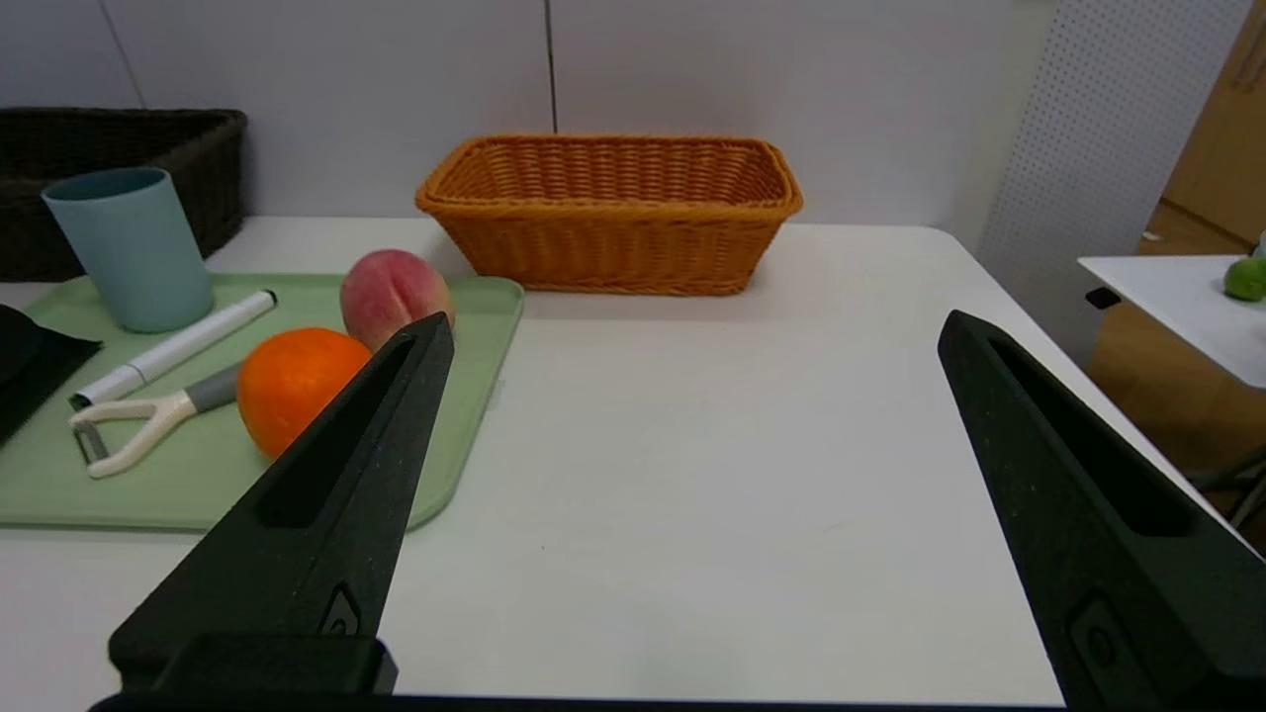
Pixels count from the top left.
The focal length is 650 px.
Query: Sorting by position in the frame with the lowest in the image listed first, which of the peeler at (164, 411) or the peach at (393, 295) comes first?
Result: the peeler
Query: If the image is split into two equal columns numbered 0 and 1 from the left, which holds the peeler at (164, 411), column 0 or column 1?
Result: column 0
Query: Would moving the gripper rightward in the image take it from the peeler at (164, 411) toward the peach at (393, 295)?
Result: yes
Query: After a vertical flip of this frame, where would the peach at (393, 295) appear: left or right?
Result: left
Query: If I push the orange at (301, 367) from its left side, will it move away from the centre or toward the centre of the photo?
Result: toward the centre
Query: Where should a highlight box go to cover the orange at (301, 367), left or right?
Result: left
